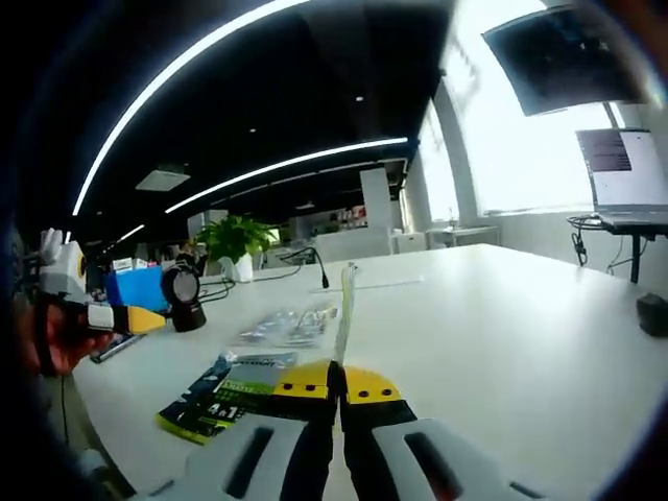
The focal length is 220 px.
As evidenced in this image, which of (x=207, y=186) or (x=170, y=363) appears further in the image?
(x=207, y=186)

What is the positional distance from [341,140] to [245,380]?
164.35 inches

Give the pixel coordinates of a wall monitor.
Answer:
[558, 52]

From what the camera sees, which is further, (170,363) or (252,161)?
(252,161)

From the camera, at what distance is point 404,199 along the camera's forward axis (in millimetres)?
5307

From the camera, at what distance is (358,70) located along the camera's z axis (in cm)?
188.9

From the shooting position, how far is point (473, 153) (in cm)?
175.2

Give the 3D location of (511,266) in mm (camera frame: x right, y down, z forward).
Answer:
(431, 24, 460)

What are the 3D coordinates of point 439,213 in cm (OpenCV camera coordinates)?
(155.0, -73.2, 340.3)

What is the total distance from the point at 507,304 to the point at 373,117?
361.2 centimetres

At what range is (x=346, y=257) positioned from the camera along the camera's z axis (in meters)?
1.23

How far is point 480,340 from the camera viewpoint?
213 mm

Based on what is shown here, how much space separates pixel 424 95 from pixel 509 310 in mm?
3423

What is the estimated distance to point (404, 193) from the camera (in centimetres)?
533.9

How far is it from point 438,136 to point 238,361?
3404mm

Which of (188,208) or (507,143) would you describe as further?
(188,208)

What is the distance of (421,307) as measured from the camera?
356mm

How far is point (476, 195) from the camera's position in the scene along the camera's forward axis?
1.86 m

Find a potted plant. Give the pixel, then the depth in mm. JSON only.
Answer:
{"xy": [235, 242], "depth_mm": 870}

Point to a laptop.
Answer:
(624, 173)
